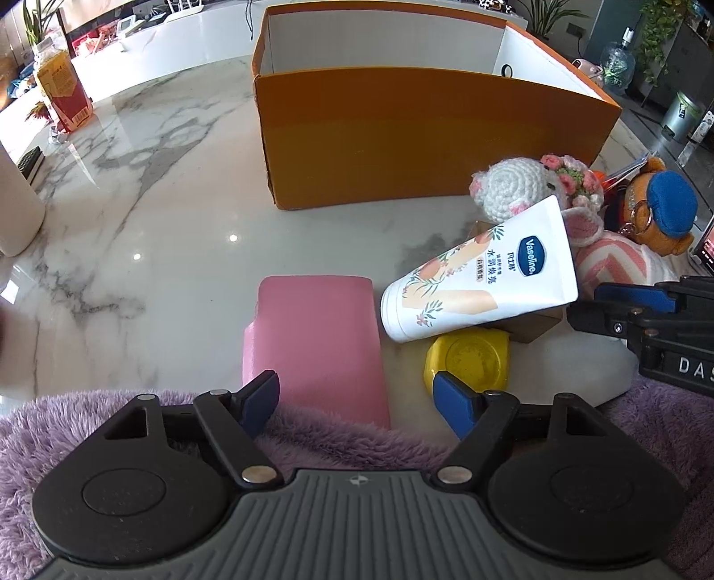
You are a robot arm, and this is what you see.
Verify: the point at 138,292 has smaller depth from the camera than the point at 494,96. Return a boolean. Answer: false
How far is the point at 314,335 located from the point at 423,505? Answer: 13.4 centimeters
Given 20 centimeters, is the point at 497,259 nearer the camera than that? Return a boolean. Answer: true
The point at 216,157 or the point at 314,335: which one is nearer the camera? Answer: the point at 314,335
How far are the point at 494,96 and the point at 138,292 from each other? Answer: 28.3 centimeters
Between the point at 423,505 and the point at 88,199, what's closest to the camera? Answer: the point at 423,505
Not the pixel distance, the real one: how far is the point at 497,259 from the point at 88,199? Answer: 37.5 centimeters
